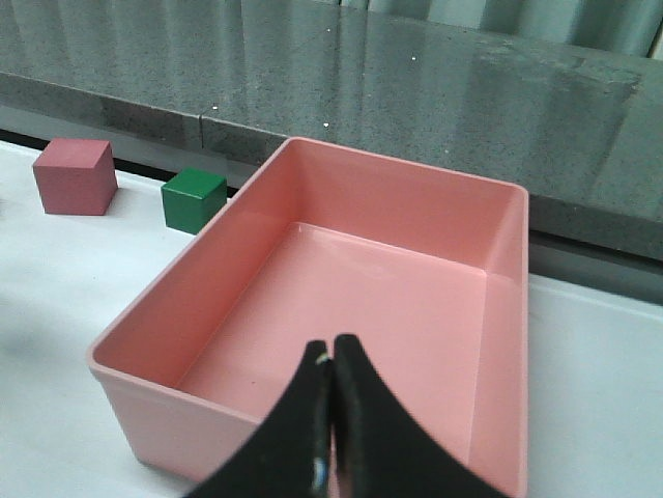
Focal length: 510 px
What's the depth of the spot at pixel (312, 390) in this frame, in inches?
3 in.
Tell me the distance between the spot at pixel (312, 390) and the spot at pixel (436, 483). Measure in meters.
0.03 m.
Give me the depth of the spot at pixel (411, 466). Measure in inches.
3 in.
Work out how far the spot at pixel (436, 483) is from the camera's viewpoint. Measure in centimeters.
6 cm.
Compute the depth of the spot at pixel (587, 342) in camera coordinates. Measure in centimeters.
47 cm.
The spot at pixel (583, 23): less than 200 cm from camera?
Yes.
